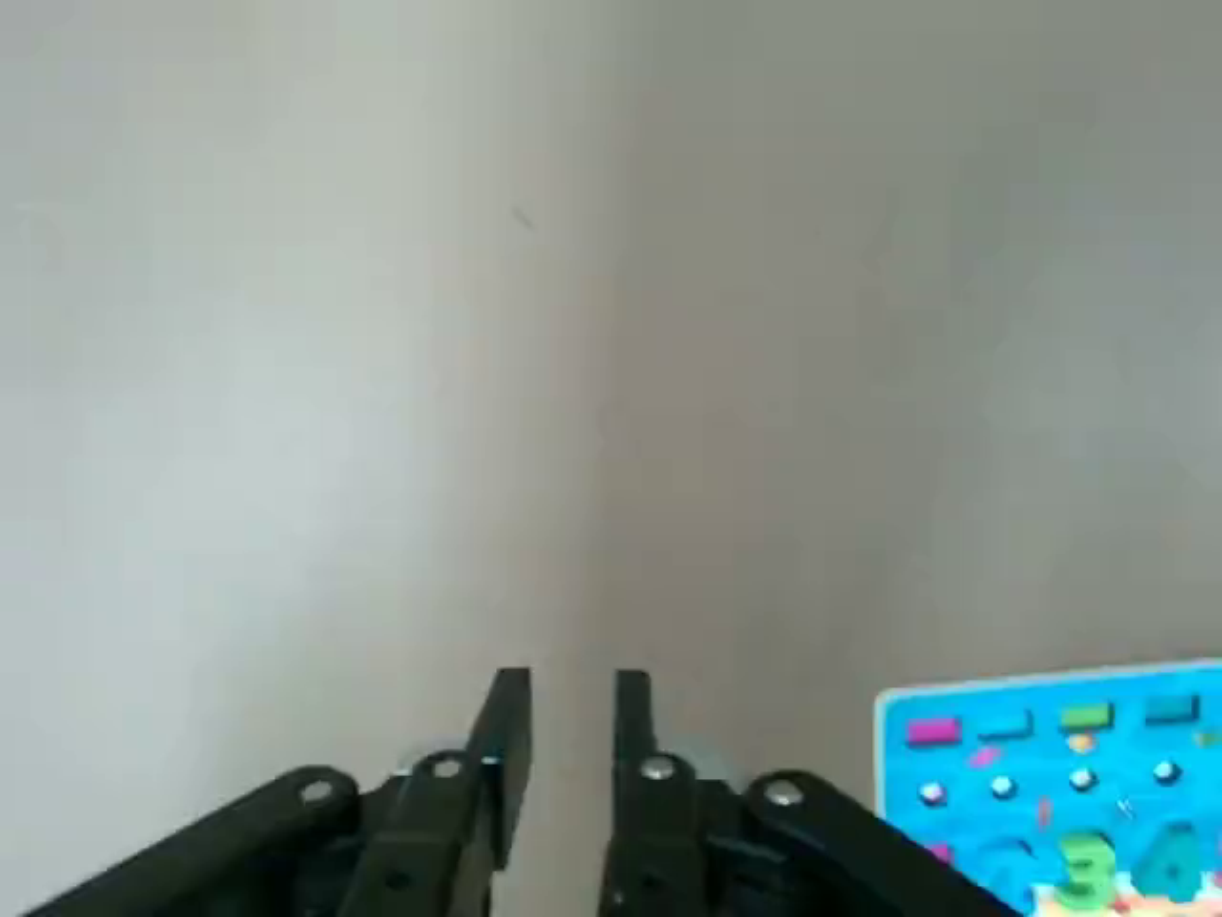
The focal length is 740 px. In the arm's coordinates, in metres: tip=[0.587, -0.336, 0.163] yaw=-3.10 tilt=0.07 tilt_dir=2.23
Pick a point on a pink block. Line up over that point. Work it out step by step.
Pink block: pixel (944, 730)
Spot straight below the gripper: (585, 519)
Gap right in the image ≈ 0.159 m
Gap up in the image ≈ -0.099 m
Image right, in the arm's axes = (cos(yaw), sin(yaw)) = (cos(-3.10), sin(-3.10)) = (-0.999, -0.042)
Image up, in the arm's axes = (-sin(yaw), cos(yaw)) = (0.042, -0.999)
Move = gap right × image right + gap up × image up = 0.159 × (-0.999, -0.042) + (-0.099) × (0.042, -0.999) = (-0.163, 0.092) m
Target = tip + move = (0.587, -0.336) + (-0.163, 0.092) = (0.424, -0.244) m
Distance to move = √((-0.163)² + 0.092²) = 0.187 m
Lined up already (within 0.02 m)? 0.187 ≥ 0.02, so no
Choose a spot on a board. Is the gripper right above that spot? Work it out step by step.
Board: pixel (1066, 788)
Spot straight below the gripper: (585, 519)
Gap right in the image ≈ 0.218 m
Gap up in the image ≈ -0.129 m
Image right, in the arm's axes = (cos(yaw), sin(yaw)) = (cos(-3.10), sin(-3.10)) = (-0.999, -0.042)
Image up, in the arm's axes = (-sin(yaw), cos(yaw)) = (0.042, -0.999)
Move = gap right × image right + gap up × image up = 0.218 × (-0.999, -0.042) + (-0.129) × (0.042, -0.999) = (-0.223, 0.120) m
Target = tip + move = (0.587, -0.336) + (-0.223, 0.120) = (0.364, -0.216) m
Distance to move = √((-0.223)² + 0.120²) = 0.253 m
Lined up (within 0.02 m)? 0.253 ≥ 0.02, so no
